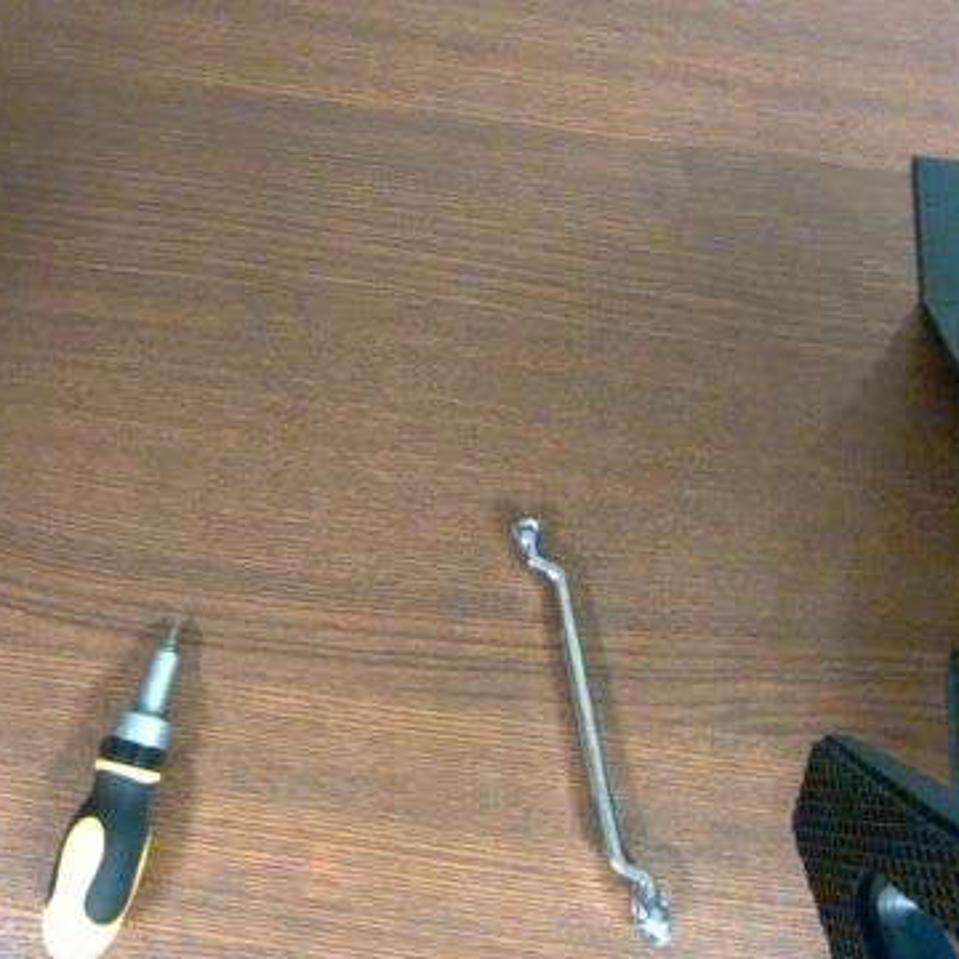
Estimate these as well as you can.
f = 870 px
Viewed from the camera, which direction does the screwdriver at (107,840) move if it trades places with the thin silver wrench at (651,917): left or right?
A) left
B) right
B
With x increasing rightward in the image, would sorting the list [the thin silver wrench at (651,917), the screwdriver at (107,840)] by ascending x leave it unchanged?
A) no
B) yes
A
